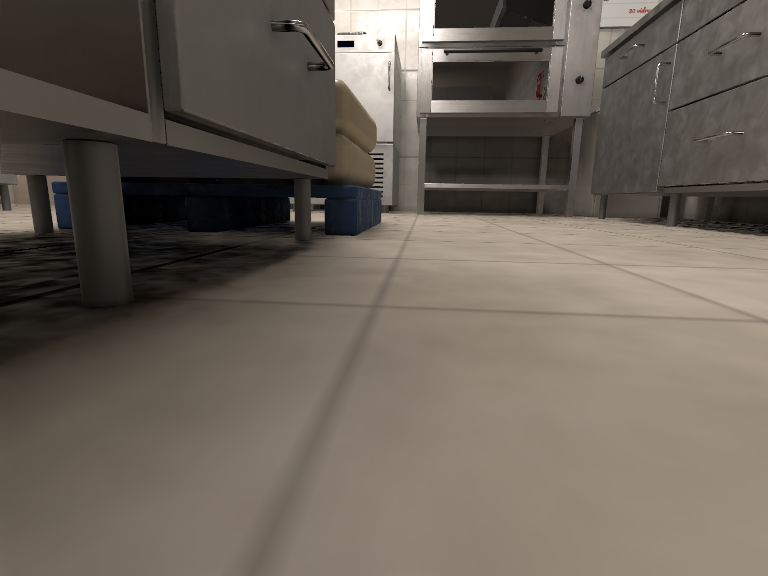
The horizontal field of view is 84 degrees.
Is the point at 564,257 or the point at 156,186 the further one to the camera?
the point at 156,186

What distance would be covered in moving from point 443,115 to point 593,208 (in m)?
1.070

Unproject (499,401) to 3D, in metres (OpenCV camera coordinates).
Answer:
(0.052, 0.051, 0.193)

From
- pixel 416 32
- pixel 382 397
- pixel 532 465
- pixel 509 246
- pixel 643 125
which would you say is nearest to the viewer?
pixel 532 465

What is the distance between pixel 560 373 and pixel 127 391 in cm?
21.3

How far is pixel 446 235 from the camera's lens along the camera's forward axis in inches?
42.98

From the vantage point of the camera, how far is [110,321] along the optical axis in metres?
0.305

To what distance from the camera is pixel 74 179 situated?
321 mm

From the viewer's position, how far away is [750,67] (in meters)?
1.212

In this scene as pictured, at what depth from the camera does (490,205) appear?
322.2 cm

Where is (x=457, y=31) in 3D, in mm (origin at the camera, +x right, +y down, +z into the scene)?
(397, -1385, 2308)

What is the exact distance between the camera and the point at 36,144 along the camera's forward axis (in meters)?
0.359

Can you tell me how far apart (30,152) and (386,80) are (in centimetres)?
235.2

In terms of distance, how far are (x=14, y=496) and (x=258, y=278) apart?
0.356 m

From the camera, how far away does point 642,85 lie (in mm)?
1822

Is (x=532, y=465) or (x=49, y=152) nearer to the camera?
(x=532, y=465)

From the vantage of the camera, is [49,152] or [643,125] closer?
[49,152]

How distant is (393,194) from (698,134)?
1.628 m

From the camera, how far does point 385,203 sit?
8.768ft

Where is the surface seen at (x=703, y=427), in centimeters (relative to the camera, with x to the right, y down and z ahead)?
(13.0, 5.7, 17.3)

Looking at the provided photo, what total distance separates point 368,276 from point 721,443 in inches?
14.69

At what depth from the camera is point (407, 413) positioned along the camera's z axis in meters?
0.181

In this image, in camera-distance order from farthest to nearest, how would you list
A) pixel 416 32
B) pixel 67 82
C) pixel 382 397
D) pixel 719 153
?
pixel 416 32, pixel 719 153, pixel 67 82, pixel 382 397
